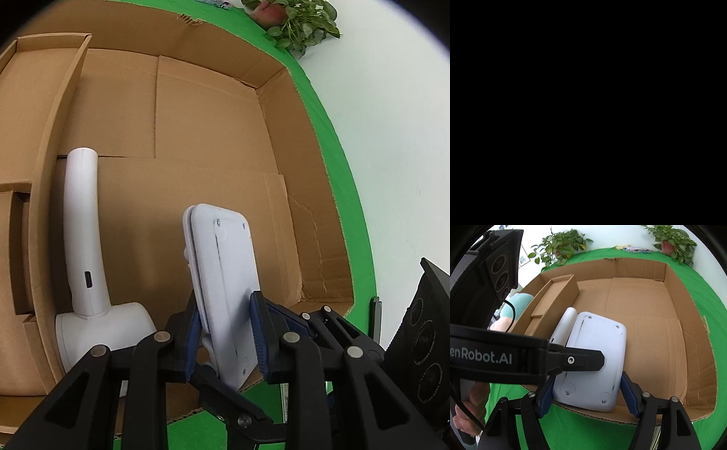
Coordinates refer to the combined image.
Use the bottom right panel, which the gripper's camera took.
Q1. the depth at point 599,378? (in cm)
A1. 10.7 cm

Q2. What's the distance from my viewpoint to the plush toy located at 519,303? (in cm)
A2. 22.0 cm

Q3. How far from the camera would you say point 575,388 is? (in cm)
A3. 10.0 cm

